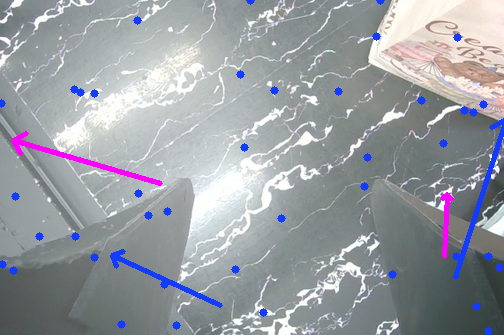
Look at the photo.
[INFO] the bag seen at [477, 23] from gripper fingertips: 0.173 m
